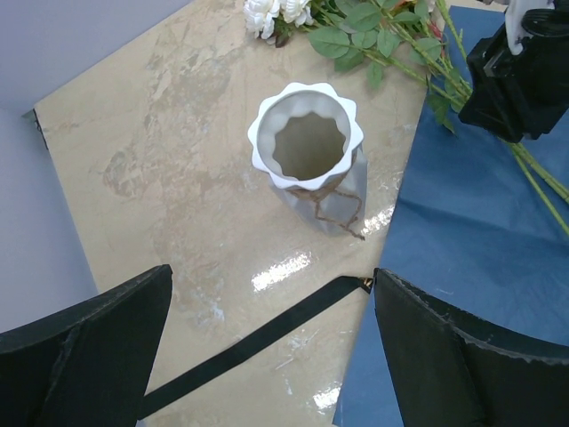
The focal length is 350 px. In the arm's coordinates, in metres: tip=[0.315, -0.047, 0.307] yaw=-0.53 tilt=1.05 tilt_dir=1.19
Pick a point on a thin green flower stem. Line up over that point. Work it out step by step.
Thin green flower stem: pixel (520, 162)
Going straight down, the gripper lands at: (336, 279)
Gap right in the image ≈ 0.214 m
Gap up in the image ≈ 0.133 m
Image right, in the arm's axes = (cos(yaw), sin(yaw)) = (cos(-0.53), sin(-0.53)) = (0.863, -0.506)
Image up, in the arm's axes = (-sin(yaw), cos(yaw)) = (0.506, 0.863)
Move = gap right · image right + gap up · image up = 0.214 · (0.863, -0.506) + 0.133 · (0.506, 0.863) = (0.252, 0.006) m
Target = tip + move = (0.315, -0.047) + (0.252, 0.006) = (0.567, -0.041) m
Distance to move = √(0.252² + 0.006²) = 0.252 m
Lined up already (within 0.02 m)? 0.252 ≥ 0.02, so no
